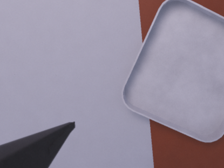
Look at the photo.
(1) Which of the spot at 133,90 and the spot at 12,108 is at the front, depth-wise? Reply in plain English.
Solution: Measured from the camera, the closer of the spot at 133,90 and the spot at 12,108 is the spot at 133,90.
(2) Please report the distance between the lens and the tray near 194,70. Answer in cm. Reply in plain English.
Solution: The tray near 194,70 sits 24.7 centimetres from the camera.
(3) What distance is the spot at 56,74 from the camera at in cm? Reply in plain English.
Solution: The estimated depth of the spot at 56,74 from the camera is 28.7 centimetres.
(4) 20 centimetres — is the spot at 109,127 closer than that to the camera? Reply YES or NO.
Solution: NO
(5) From this vantage point, how far off is the spot at 154,77 in cm? Reply in plain English.
Solution: The distance between the lens and the spot at 154,77 is 25.9 centimetres.
